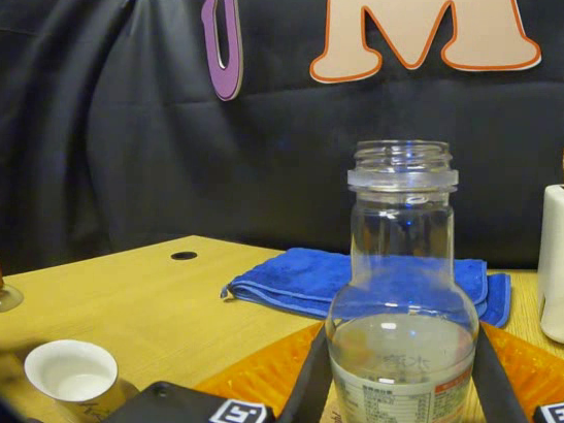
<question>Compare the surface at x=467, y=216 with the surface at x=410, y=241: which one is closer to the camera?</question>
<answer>The surface at x=410, y=241.</answer>
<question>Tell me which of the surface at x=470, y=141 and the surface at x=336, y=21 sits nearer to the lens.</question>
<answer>The surface at x=470, y=141.</answer>
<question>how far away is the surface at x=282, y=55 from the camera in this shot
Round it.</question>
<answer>59 centimeters.</answer>
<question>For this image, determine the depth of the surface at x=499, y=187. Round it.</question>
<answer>39 centimeters.</answer>
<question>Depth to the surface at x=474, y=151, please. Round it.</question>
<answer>40 centimeters.</answer>
